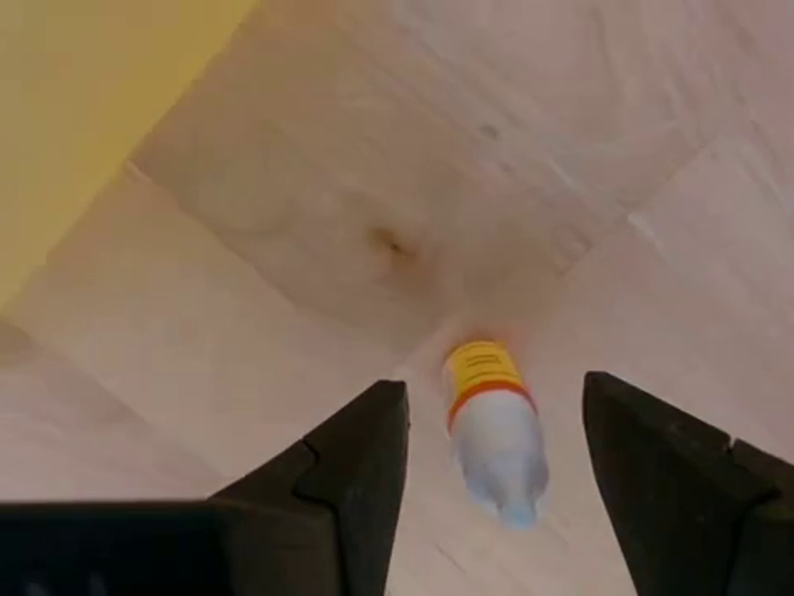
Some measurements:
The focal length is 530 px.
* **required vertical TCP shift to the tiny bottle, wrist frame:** 1 millimetre down.
